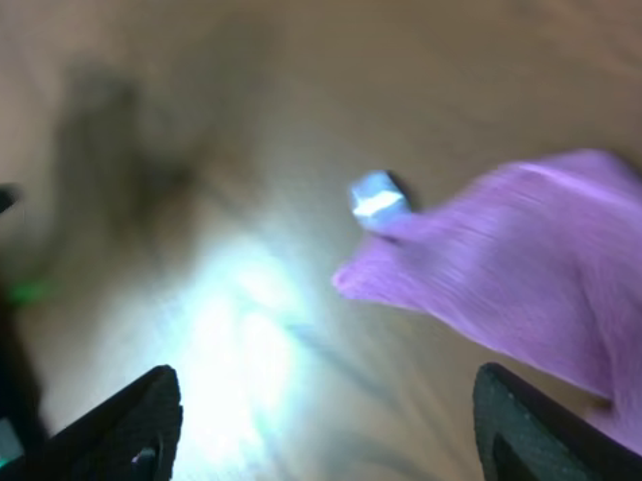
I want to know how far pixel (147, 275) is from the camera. 11.0in.
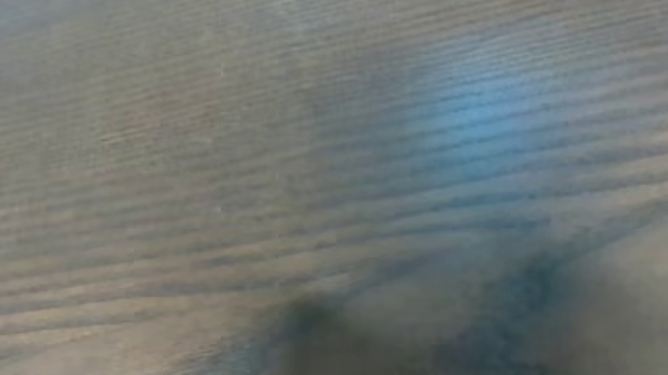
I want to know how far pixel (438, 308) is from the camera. 7.1in.
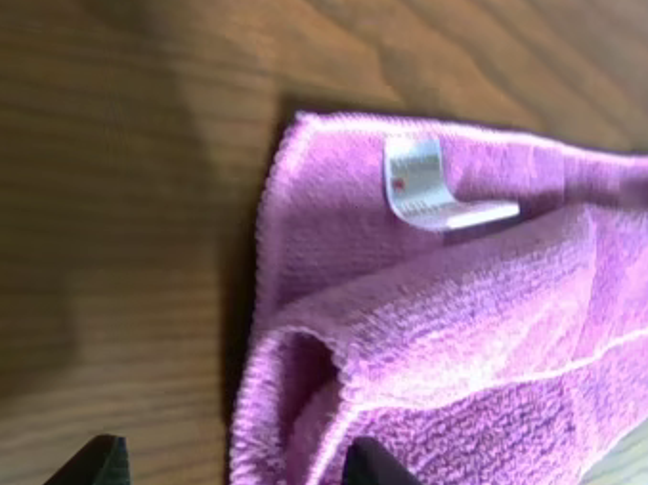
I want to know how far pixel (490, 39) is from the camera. 7.9in.
